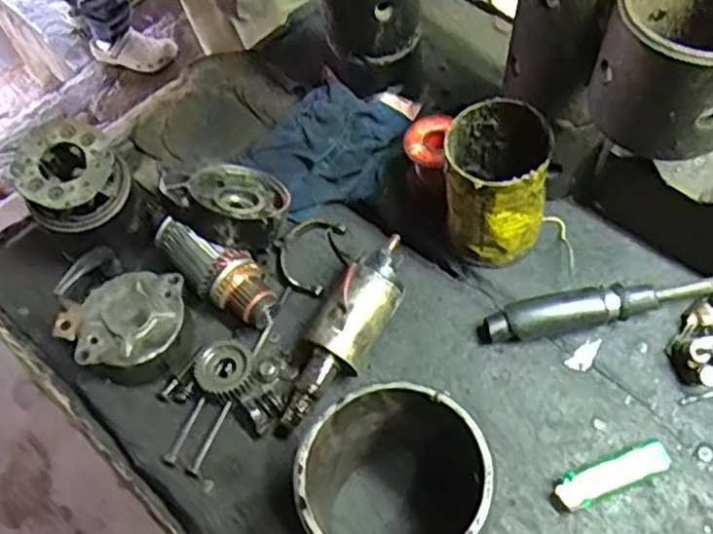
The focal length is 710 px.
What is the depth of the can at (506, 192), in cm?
53.9
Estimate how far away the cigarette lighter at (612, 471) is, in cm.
47.4
